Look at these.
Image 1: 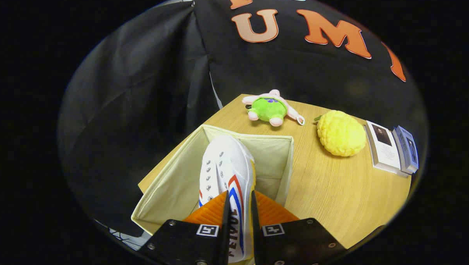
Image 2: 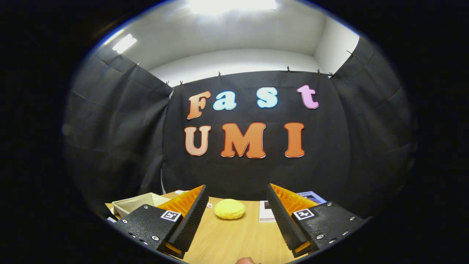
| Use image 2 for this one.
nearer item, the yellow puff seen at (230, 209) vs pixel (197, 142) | yellow puff seen at (230, 209) |
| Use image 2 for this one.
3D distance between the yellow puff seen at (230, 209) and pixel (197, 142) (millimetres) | 782 |
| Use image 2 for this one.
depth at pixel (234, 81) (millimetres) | 1138 |
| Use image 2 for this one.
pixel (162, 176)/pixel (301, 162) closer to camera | pixel (301, 162) |
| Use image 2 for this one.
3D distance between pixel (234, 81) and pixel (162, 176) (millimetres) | 1390 |
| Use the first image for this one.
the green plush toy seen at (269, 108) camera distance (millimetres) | 417 |
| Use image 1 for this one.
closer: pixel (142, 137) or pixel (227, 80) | pixel (142, 137) |
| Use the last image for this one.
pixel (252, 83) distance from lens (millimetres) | 1072 |
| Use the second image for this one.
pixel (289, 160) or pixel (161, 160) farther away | pixel (161, 160) |
